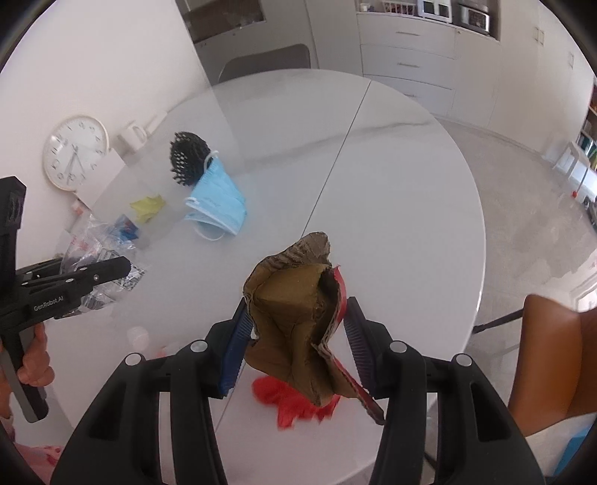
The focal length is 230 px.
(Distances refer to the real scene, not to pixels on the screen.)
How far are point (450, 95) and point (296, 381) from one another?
2.240 metres

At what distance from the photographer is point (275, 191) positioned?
13.52 inches

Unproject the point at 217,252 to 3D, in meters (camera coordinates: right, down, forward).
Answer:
(-0.111, 0.008, 0.306)

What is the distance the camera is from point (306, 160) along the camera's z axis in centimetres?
36.7

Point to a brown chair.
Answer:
[556,343]

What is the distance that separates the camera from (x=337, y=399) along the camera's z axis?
177 millimetres

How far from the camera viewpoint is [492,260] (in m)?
0.896

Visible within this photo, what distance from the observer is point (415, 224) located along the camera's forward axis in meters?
0.267

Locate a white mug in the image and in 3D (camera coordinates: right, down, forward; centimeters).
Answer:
(133, 134), at (-55.7, -37.9, 56.4)

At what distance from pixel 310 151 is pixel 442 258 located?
0.276 m

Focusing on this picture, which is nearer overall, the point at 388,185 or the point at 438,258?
the point at 438,258

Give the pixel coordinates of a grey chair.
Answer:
(265, 62)

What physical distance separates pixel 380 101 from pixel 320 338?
0.558 metres

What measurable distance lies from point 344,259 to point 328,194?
0.349 ft

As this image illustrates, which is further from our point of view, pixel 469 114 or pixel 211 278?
pixel 469 114

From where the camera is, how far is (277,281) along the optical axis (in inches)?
4.12

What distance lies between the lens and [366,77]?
1549 mm

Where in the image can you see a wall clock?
(75, 151)

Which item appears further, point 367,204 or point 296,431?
point 367,204

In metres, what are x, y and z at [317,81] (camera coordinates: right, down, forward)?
(0.063, -0.511, 0.575)

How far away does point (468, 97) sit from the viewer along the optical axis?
4.019 ft
